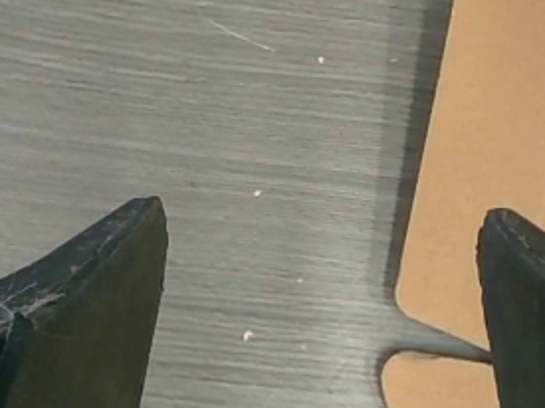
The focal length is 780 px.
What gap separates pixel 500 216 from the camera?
135 mm

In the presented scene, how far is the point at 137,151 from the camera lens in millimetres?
374

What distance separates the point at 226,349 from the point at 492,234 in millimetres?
242

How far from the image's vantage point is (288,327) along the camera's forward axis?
0.365 metres

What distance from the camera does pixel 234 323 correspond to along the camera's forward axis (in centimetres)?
36.5

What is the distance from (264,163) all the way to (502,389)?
25.2 cm

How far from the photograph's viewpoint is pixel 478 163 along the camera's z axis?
339 millimetres

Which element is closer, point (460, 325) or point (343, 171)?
point (460, 325)

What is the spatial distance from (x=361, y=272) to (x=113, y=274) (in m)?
0.257

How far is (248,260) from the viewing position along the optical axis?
36.8cm

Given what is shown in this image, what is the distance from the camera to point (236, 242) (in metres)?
0.369

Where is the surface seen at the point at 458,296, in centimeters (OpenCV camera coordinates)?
(8.2, 4.0, 34.4)

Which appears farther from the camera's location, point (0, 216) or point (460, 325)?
point (0, 216)

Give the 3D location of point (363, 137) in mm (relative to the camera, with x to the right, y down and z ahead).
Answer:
(45, -32, 375)

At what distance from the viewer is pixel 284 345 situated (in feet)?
1.193

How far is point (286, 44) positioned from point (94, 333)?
28.8 centimetres

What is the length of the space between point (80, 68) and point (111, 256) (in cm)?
27.8

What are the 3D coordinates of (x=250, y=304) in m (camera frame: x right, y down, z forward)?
(-0.009, 0.045, 0.366)

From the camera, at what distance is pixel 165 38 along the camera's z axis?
38.0cm
